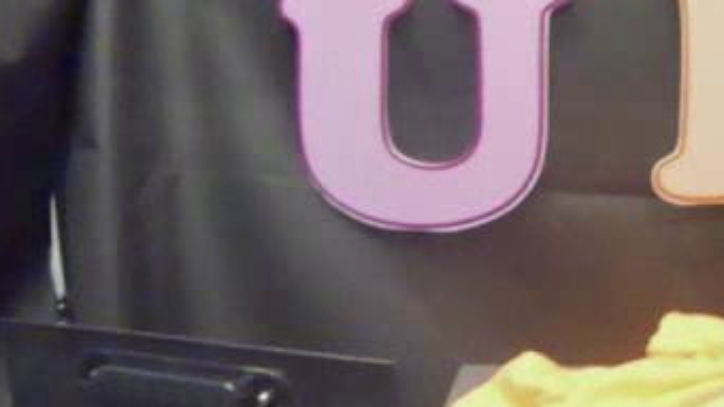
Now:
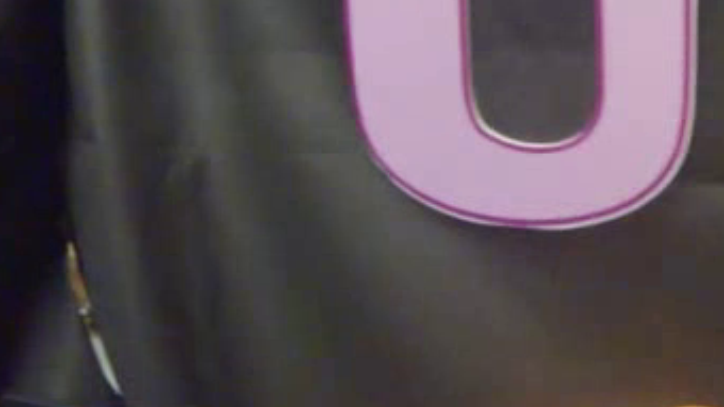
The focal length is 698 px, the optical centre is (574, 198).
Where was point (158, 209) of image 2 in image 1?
[135, 211]
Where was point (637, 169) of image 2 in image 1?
[505, 182]
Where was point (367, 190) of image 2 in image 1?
[301, 202]
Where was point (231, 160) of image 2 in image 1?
[197, 174]
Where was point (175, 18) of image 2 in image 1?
[168, 60]
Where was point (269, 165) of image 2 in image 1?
[227, 179]
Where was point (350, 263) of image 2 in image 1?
[284, 258]
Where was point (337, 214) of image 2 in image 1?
[277, 218]
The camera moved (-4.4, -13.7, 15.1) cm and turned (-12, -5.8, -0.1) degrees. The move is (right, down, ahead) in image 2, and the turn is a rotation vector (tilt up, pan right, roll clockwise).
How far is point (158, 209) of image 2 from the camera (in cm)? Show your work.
Match in image 1: (135, 211)
Lens distortion: too large to triangulate
Depth ≈ 53.6 cm
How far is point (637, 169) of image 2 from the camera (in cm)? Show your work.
Match in image 1: (505, 182)
Lens distortion: small
With the camera's turn undone = (505, 182) rotated by (12, 5.8, 0.1) degrees = (575, 33)
Parallax in y = 33 - 169 = -136 px
Pixels from centre = 33 - 198 = -165 px
Depth = (focal length * move down - pixels from centre * move ahead) / parallax = (698 * (-13.7) - (-165) * 15.1) / (-136) = (-9562.6 - (-2491.5)) / (-136) = -7071.1 / (-136) = 52.0 cm
